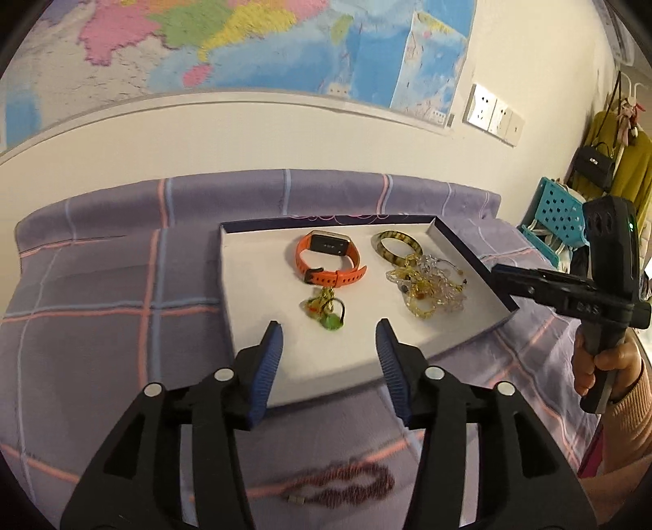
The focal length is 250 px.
### Is the white-lined shallow box @ [253, 285] in front of the surface at [143, 325], as seen from the camera?
No.

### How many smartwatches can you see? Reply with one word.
One

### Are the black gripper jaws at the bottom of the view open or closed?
Open, with a gap between them

### the depth at the surface at [334, 322]? Use centimeters. Round it.
~20 cm.

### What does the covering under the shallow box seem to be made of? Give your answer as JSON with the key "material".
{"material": "fabric"}

